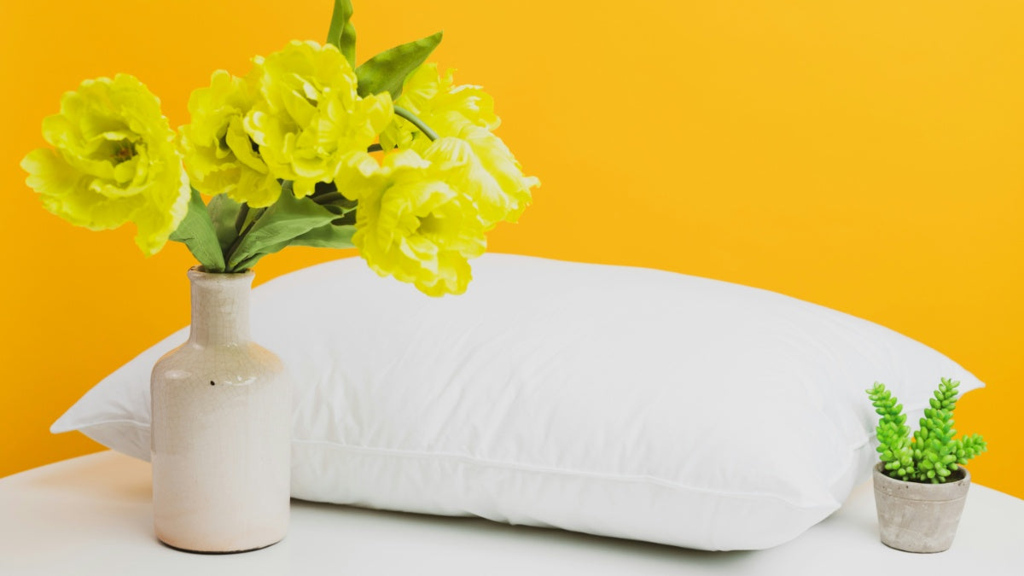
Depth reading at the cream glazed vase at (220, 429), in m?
About 1.22 m from the camera.
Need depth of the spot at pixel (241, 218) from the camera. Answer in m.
I'd say 1.24 m.
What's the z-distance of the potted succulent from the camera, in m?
About 1.32 m from the camera.
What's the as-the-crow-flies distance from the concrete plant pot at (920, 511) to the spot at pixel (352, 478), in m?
My estimate is 0.41 m.
